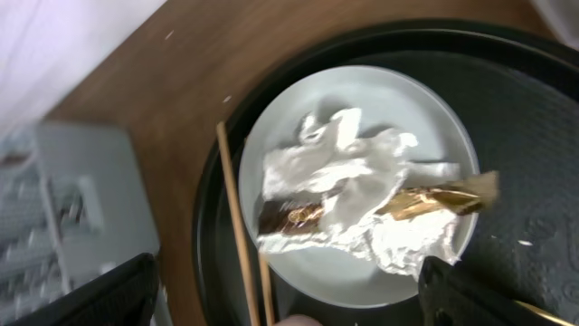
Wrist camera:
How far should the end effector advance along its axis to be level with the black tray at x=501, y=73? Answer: That'd be 0.136 meters.
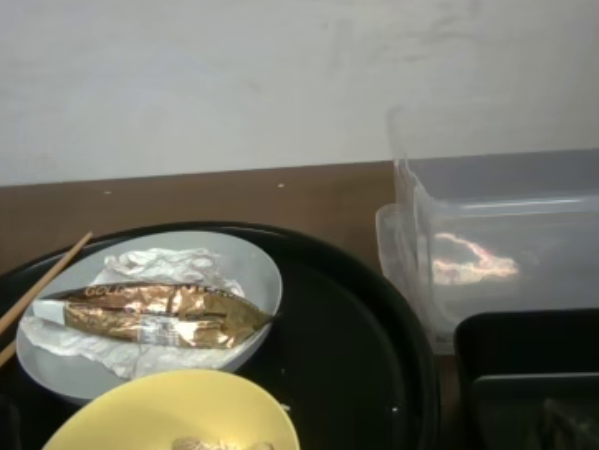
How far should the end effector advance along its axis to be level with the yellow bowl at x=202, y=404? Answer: That'd be 0.142 meters.
